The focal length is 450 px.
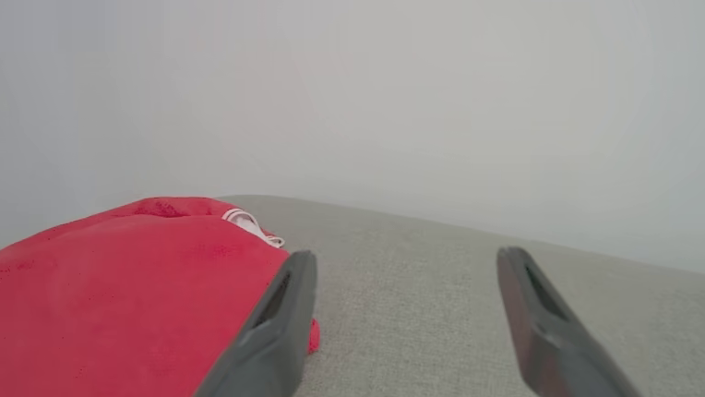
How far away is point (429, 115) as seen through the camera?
60.7 centimetres

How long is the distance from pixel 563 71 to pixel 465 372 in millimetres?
420

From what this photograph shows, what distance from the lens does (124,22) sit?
2.173ft

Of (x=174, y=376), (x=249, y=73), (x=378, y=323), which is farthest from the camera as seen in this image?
(x=249, y=73)

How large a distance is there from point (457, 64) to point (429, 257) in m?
0.28

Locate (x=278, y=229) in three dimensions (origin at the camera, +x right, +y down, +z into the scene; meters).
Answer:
(-0.074, 0.032, 0.476)

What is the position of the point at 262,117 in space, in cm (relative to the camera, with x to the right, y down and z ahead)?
(-12.5, -11.4, 66.6)

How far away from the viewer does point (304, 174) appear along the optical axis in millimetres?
681

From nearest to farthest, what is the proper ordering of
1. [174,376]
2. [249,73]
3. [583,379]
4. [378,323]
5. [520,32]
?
1. [583,379]
2. [174,376]
3. [378,323]
4. [520,32]
5. [249,73]

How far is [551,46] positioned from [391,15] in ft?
0.67

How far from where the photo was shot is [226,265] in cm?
32.6

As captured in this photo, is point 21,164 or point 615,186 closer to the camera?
point 615,186

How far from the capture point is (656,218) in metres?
0.59

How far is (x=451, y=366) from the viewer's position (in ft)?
0.99

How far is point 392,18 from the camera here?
0.57 meters

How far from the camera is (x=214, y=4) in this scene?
2.038 feet

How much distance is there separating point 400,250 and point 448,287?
73 millimetres

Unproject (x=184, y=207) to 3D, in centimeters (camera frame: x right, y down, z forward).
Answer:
(-15.1, 0.8, 43.6)

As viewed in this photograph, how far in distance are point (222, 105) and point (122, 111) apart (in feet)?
0.53

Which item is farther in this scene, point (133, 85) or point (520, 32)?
point (133, 85)

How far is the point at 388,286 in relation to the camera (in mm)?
384

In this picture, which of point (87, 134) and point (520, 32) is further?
point (87, 134)

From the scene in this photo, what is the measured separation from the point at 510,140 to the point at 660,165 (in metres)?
0.20
